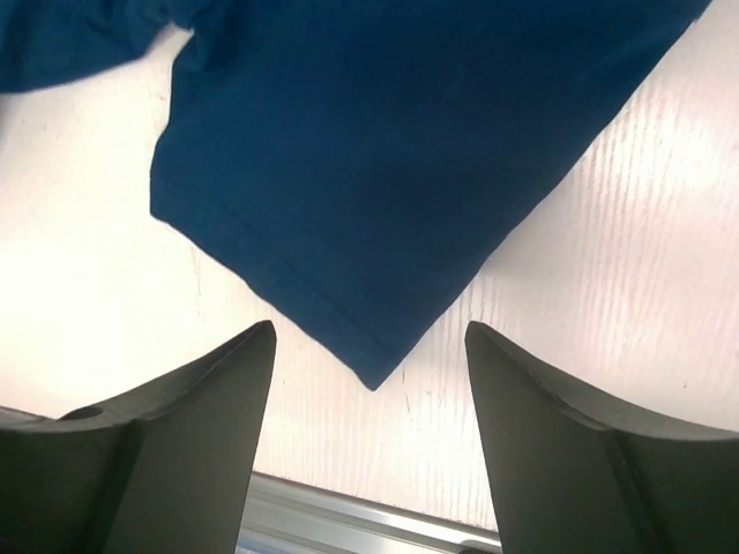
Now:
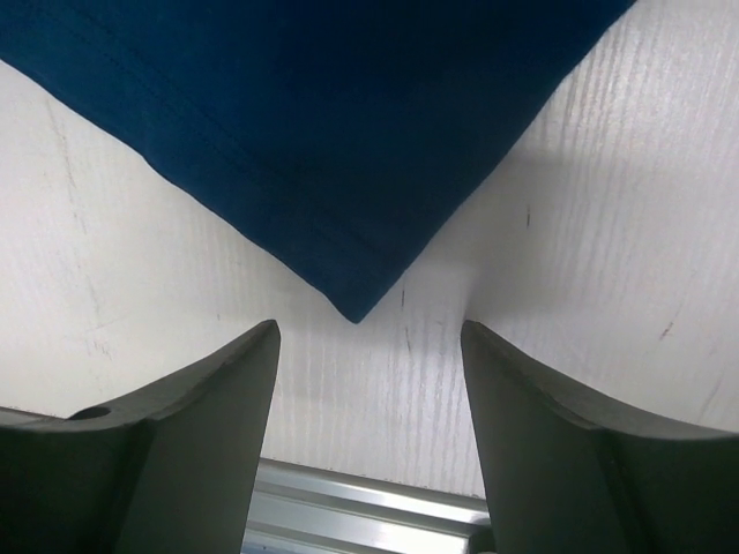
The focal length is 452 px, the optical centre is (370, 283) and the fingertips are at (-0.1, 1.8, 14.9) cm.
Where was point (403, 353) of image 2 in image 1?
[405, 412]
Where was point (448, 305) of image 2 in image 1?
[434, 379]
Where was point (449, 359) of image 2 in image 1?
[435, 418]
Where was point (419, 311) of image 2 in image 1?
[414, 383]
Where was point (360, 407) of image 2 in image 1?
[377, 450]
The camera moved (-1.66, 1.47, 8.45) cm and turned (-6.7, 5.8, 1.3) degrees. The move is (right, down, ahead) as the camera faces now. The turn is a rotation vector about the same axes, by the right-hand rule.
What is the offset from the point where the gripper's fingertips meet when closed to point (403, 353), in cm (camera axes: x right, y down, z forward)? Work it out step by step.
In image 1: (405, 412)
Lens distortion: small
Corrected for the turn = (405, 412) rotated by (6.7, -5.8, -1.3) degrees = (361, 356)
Shift in x = 361 - 403 = -42 px
Pixels from centre = 361 - 370 = -9 px
Depth = (focal length * move right - pixels from centre * move ahead) / shift = (452 * (-1.66) - (-9) * 8.45) / (-42) = (-750.32 - (-76.05)) / (-42) = -674.27 / (-42) = 16.1 cm
Right of the camera = (x - centre x) * depth / focal length = (403 - 370) * 16.1 / 452 = 1.2 cm
Down from the camera = (y - centre y) * depth / focal length = (353 - 283) * 16.1 / 452 = 2.5 cm
Offset = (right, down, depth) - fingertips = (1.2, 2.5, 16.1) - (-0.1, 1.8, 14.9) = (1.3, 0.7, 1.2) cm
Would the fingertips close on that exact spot? maybe
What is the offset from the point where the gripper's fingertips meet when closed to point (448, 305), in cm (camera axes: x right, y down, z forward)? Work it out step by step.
In image 1: (434, 379)
Lens distortion: small
Corrected for the turn = (434, 379) rotated by (6.7, -5.8, -1.3) degrees = (389, 323)
Shift in x = 389 - 448 = -59 px
Pixels from centre = 389 - 370 = 19 px
Depth = (focal length * move right - pixels from centre * move ahead) / shift = (452 * (-1.66) - 19 * 8.45) / (-59) = (-750.32 - 160.55) / (-59) = -910.87 / (-59) = 15.4 cm
Right of the camera = (x - centre x) * depth / focal length = (448 - 370) * 15.4 / 452 = 2.7 cm
Down from the camera = (y - centre y) * depth / focal length = (305 - 283) * 15.4 / 452 = 0.7 cm
Offset = (right, down, depth) - fingertips = (2.7, 0.7, 15.4) - (-0.1, 1.8, 14.9) = (2.8, -1.1, 0.5) cm
Would the fingertips close on that exact spot? maybe
